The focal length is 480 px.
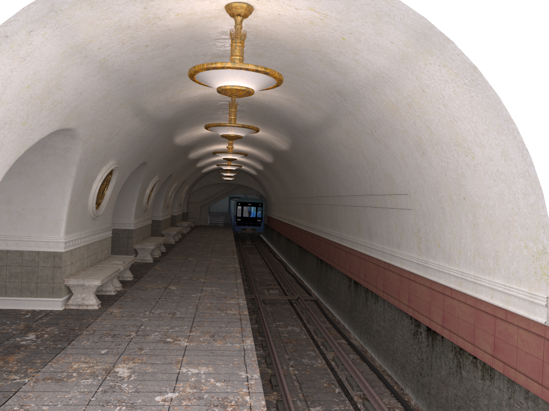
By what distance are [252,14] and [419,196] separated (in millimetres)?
3430

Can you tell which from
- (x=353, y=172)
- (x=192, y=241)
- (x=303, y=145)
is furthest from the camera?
(x=192, y=241)

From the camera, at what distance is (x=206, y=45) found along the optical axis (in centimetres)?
619

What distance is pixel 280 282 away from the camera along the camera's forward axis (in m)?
17.7

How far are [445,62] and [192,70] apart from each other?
242 centimetres

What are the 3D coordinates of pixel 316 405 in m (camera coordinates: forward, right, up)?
(7.32, 0.65, -3.08)

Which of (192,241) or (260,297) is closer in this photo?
(260,297)

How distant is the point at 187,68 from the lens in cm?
707

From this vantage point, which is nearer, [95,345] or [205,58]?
[95,345]

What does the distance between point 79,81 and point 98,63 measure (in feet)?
1.05

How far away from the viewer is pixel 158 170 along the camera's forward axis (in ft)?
49.4

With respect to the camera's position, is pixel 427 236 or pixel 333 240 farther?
pixel 333 240

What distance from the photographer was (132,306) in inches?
330

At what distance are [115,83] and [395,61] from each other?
3663 millimetres

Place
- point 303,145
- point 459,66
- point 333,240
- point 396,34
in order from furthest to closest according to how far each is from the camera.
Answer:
point 333,240 > point 303,145 > point 396,34 > point 459,66

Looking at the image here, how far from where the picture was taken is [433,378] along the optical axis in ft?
22.0

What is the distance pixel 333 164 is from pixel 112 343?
6289mm

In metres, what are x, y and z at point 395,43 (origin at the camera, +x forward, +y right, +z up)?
(4.70, 1.19, 1.61)

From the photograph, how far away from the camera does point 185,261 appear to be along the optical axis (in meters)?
14.5

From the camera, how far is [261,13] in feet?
16.9

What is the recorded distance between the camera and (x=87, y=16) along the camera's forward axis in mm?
4365

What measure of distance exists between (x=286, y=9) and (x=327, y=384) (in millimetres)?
6113

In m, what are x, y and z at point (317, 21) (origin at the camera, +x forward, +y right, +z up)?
(5.04, 0.45, 1.96)
